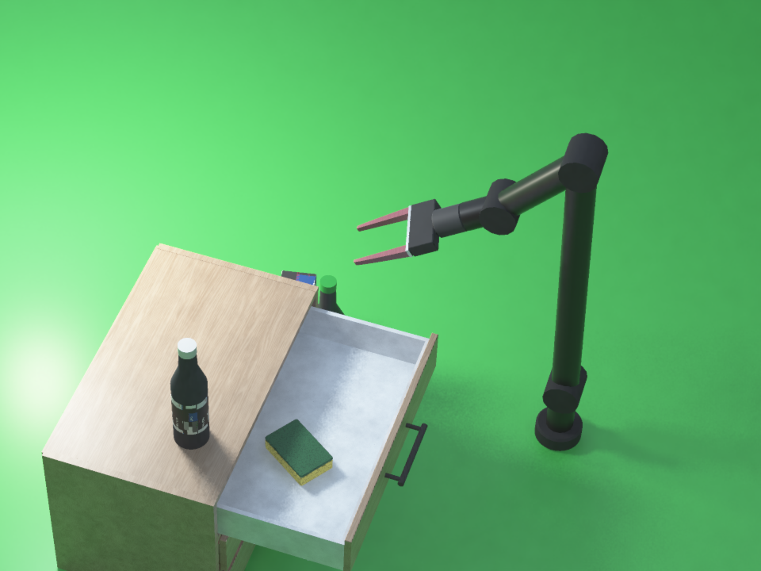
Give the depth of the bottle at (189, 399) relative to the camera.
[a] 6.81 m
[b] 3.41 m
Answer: b
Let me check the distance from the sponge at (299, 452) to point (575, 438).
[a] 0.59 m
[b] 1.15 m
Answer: a
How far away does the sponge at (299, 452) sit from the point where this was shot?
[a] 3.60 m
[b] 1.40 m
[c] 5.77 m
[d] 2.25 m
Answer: a
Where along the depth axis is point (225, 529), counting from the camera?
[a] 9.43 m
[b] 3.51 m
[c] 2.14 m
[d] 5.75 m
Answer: b
